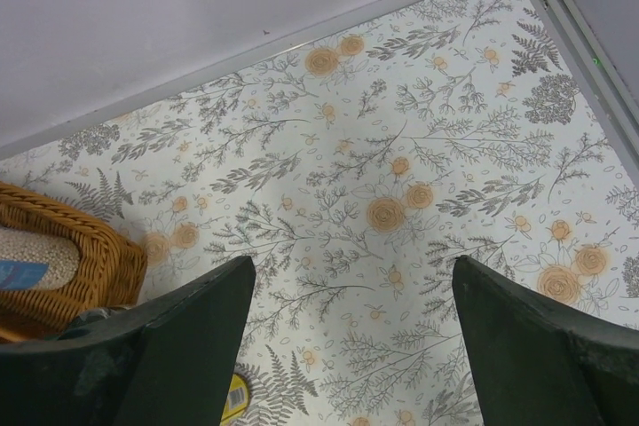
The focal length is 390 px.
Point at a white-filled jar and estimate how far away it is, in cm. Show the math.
Location: (24, 261)
Edge pixels: (26, 232), (26, 288)
Apparent size = 288 - 232 = 56 px
Physical size ≈ 5.6 cm
Distance = focal length * physical size / apparent size = 390 * 5.6 / 56 = 39.0 cm
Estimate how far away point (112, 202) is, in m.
0.448
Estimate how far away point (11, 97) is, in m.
0.438
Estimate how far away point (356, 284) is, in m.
0.393
